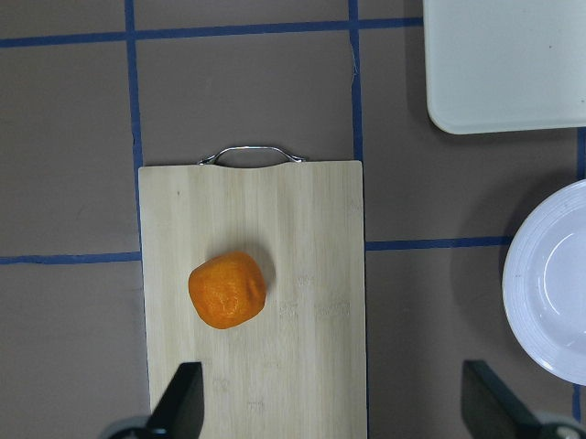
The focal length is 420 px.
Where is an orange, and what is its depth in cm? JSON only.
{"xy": [226, 285], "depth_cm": 39.7}
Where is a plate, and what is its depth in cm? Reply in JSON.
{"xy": [544, 274], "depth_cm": 45.0}
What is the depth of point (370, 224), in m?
0.460
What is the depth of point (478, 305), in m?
0.465
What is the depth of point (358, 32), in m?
0.445
